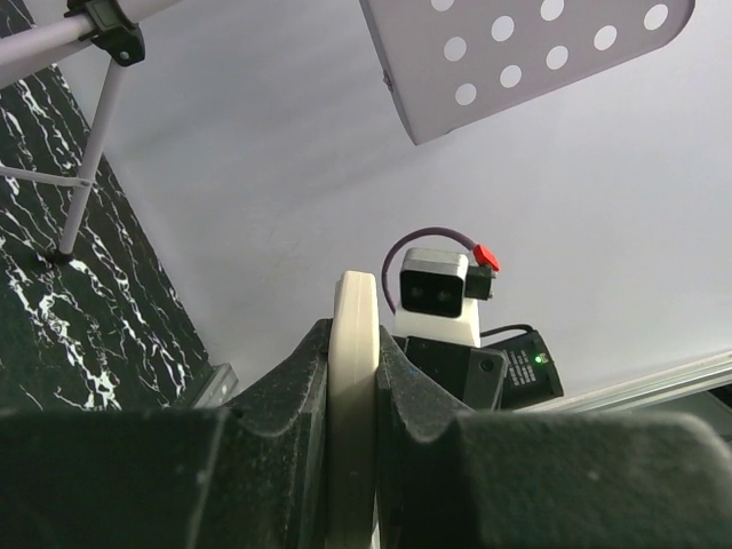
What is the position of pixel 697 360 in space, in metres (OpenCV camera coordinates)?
(0.603, 0.147, 0.786)

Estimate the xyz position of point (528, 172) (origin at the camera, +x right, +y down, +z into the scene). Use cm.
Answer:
(26.2, -16.2, 68.1)

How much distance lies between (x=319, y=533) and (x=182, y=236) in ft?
2.424

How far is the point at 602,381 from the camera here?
807mm

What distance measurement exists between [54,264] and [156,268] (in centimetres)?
20.5

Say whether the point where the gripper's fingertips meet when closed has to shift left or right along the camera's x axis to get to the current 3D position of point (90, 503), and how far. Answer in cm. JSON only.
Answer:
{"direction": "left", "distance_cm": 1.6}

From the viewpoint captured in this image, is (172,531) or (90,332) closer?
(172,531)

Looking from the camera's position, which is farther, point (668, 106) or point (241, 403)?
point (668, 106)

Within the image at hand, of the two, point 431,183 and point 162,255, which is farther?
point 162,255

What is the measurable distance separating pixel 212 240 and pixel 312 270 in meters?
0.177

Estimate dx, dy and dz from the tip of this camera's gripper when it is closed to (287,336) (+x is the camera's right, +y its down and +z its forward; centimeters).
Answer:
(-12.5, 8.8, 66.1)

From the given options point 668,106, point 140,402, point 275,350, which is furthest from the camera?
point 275,350

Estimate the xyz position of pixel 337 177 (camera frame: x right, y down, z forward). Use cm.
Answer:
(-3.1, -15.8, 70.7)

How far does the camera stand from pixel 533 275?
0.741m

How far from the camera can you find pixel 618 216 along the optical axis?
69.8 cm

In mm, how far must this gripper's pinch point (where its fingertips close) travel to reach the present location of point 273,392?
65

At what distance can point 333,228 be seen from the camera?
0.734 meters

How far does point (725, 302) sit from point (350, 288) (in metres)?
0.874

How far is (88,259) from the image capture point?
0.586 metres

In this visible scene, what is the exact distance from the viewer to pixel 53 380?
47.2 cm

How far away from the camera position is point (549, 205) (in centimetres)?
69.7

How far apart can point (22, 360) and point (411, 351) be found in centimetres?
40.3

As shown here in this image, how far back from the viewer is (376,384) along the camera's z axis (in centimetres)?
9.5

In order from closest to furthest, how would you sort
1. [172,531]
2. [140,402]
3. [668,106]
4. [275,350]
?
1. [172,531]
2. [140,402]
3. [668,106]
4. [275,350]

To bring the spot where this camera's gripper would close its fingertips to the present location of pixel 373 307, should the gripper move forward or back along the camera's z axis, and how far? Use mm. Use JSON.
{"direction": "back", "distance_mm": 25}

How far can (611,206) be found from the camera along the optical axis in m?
0.692

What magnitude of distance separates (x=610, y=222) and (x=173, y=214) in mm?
709
